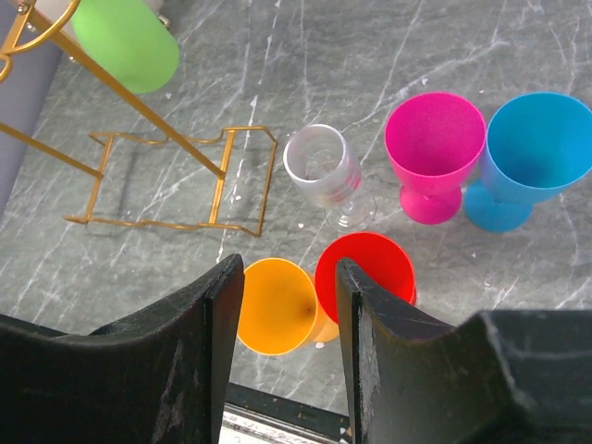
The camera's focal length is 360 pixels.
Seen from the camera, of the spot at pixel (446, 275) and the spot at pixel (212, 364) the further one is the spot at pixel (446, 275).
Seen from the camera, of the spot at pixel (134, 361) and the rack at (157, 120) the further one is the rack at (157, 120).
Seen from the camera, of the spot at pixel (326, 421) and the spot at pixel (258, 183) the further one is the spot at pixel (258, 183).
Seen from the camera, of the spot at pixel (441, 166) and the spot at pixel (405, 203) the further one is the spot at pixel (405, 203).
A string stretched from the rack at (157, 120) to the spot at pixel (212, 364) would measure 337 millimeters.
